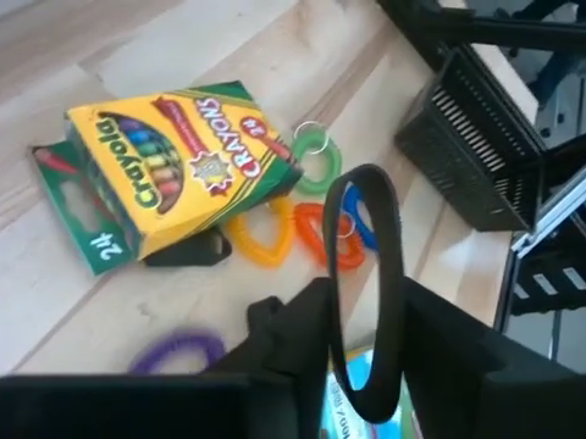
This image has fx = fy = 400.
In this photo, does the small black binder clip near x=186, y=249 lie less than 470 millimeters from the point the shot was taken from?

Yes

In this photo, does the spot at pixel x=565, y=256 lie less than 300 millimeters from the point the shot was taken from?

No

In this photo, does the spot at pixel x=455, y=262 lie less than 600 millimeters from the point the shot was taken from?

Yes

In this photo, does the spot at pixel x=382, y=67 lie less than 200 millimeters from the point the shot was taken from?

No

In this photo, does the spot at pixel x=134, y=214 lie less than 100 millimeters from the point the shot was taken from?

No

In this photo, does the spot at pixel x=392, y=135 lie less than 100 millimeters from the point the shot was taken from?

No

